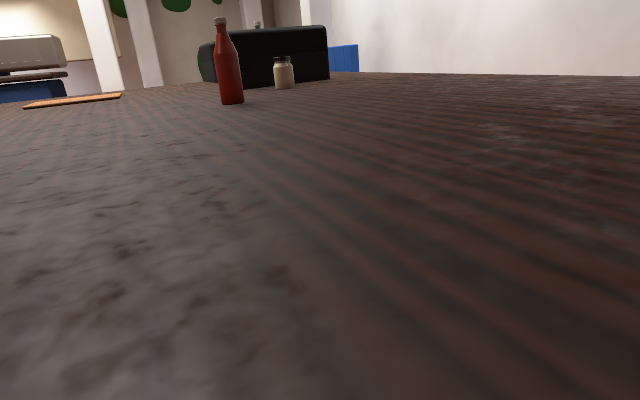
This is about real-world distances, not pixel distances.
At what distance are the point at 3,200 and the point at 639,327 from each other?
52.4 cm

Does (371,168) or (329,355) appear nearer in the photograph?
(329,355)

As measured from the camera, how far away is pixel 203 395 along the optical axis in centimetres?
14.7

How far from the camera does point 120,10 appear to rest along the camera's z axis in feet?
14.81

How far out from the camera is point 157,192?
15.35 inches

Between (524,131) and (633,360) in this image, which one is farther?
(524,131)

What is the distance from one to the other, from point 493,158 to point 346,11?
357.9 centimetres

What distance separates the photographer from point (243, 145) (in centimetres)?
56.5

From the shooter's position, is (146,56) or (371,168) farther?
(146,56)

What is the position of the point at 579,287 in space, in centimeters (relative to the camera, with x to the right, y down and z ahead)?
(12.3, 4.2, 18.8)

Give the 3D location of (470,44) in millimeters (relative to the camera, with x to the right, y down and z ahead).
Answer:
(889, -919, 2342)

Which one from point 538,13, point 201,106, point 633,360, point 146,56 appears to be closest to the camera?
point 633,360

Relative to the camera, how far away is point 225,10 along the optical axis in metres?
5.05

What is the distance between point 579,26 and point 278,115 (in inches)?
65.32

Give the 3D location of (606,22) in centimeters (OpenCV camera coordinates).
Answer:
(119.4, -74.0, 165.1)

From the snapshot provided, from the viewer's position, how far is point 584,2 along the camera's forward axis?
1713mm

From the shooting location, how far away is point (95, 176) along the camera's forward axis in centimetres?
47.2

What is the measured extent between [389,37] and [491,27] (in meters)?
1.02

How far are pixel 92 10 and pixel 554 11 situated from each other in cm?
318.8

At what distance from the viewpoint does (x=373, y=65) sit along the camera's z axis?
335.4 cm

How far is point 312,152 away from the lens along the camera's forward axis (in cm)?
48.9

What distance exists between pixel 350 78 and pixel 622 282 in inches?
61.38

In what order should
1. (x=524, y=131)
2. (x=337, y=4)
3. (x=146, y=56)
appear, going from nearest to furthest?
(x=524, y=131) < (x=337, y=4) < (x=146, y=56)
